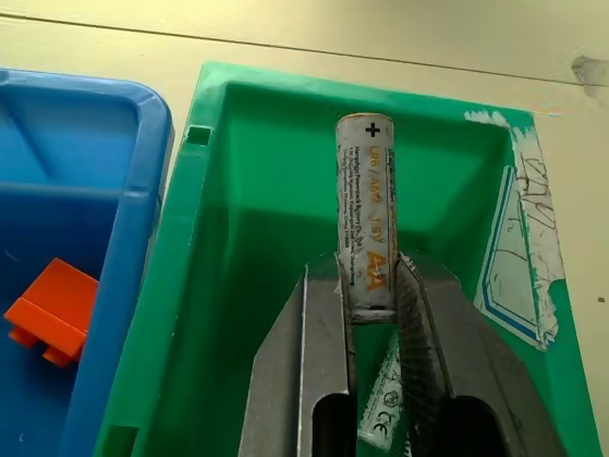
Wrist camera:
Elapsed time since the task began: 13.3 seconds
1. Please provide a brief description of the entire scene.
A gripper with two metallic jaws holds a pale AA battery above a green bin. Another pale item bearing a CE mark is partly visible in the bin behind the jaws. A blue bin stands to the left, and both bins rest on a cream-coloured surface.
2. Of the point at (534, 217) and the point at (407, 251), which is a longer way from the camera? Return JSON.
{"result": "point at (534, 217)"}
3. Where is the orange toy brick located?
The orange toy brick is inside the blue bin.
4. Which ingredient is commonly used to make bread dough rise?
Yeast
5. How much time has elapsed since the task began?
13.3 seconds
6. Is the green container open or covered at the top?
Open at the top.
